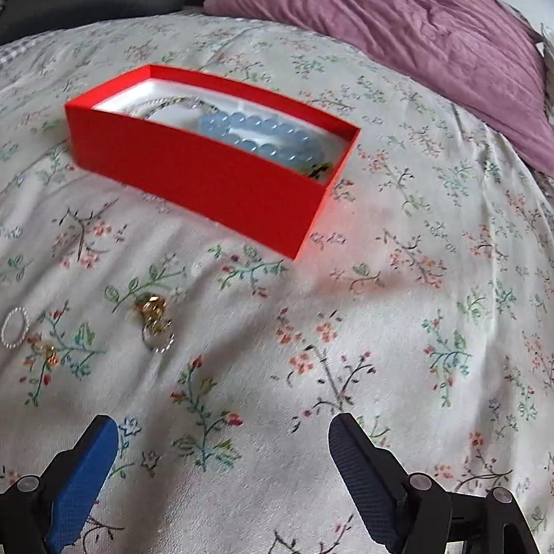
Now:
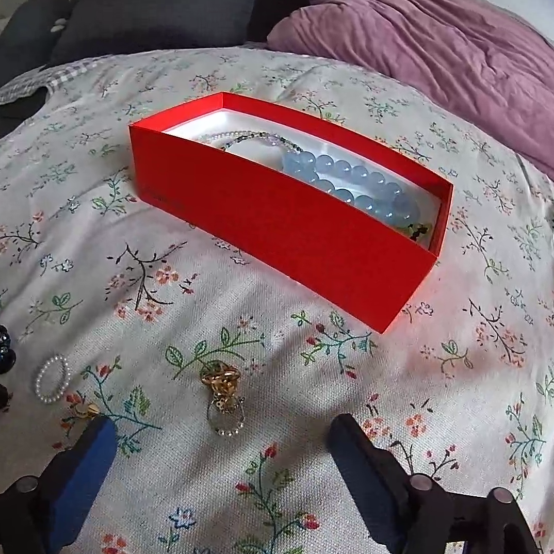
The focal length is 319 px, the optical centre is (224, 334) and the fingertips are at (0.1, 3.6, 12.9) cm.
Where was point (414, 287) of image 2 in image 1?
[315, 218]
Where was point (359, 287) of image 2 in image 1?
[266, 222]
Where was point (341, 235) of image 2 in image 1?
[248, 180]
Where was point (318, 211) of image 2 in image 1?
[226, 162]
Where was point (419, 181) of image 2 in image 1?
[329, 127]
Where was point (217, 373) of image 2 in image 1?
[148, 302]
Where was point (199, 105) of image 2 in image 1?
[129, 78]
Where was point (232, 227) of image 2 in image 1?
[157, 182]
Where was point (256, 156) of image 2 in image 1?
[175, 119]
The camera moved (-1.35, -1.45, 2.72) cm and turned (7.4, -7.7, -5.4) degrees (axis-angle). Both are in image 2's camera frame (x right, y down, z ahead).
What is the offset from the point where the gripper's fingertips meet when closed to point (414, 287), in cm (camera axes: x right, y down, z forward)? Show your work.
Match in image 1: (315, 218)
Lens distortion: too large to triangulate
Depth by eye ≈ 11.7 cm
Right of the camera ≈ 8.1 cm
Down from the camera ≈ -2.0 cm
Offset = (right, down, depth) - fingertips = (8.1, -2.0, 11.7) - (0.1, 3.6, 12.9) = (8.0, -5.6, -1.2) cm
Would the fingertips close on that exact spot? no
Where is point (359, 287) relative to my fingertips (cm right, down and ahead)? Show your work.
Match in image 1: (266, 222)
Lens distortion: too large to triangulate
Depth by eye ≈ 13.8 cm
Right of the camera ≈ 6.3 cm
Down from the camera ≈ -2.2 cm
Offset = (right, down, depth) - fingertips = (6.3, -2.2, 13.8) - (0.1, 3.6, 12.9) = (6.2, -5.8, 0.9) cm
Would the fingertips close on that exact spot? no
